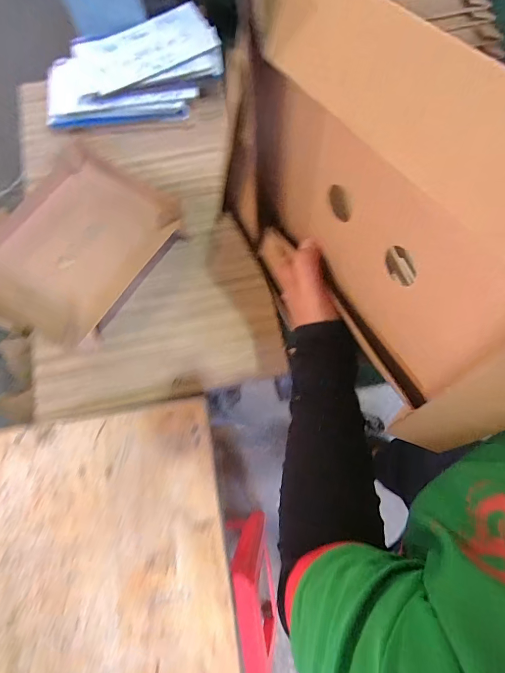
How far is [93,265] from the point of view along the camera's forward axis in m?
0.637

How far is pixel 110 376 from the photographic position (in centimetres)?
57.8

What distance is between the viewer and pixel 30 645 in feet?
1.555

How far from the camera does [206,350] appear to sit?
23.44 inches

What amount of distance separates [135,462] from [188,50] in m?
0.758

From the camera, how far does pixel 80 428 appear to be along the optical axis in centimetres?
54.2

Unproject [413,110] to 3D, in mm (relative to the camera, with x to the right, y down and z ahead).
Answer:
(76, -106, 172)

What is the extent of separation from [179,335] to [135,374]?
3.77 inches

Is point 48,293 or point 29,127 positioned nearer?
point 48,293

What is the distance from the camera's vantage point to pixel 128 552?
0.490 meters

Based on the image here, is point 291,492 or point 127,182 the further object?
point 127,182

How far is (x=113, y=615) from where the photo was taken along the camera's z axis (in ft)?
1.568

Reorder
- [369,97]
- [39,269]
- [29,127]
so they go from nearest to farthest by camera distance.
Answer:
[369,97] < [39,269] < [29,127]

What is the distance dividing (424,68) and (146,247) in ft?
1.802

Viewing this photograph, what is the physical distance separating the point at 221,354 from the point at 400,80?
46.4 cm

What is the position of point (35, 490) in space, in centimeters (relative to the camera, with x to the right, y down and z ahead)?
(-32.3, 23.0, 51.5)

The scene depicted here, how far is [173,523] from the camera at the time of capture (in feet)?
1.649

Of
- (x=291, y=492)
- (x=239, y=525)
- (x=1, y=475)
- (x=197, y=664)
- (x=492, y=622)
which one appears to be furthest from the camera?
(x=239, y=525)

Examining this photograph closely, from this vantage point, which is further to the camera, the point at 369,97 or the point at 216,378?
the point at 216,378

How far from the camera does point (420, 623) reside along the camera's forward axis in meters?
0.148

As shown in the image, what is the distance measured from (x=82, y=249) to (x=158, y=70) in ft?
1.179

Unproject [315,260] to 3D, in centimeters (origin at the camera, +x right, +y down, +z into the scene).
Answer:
(5.7, -6.9, 32.7)

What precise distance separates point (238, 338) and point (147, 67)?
52.6cm
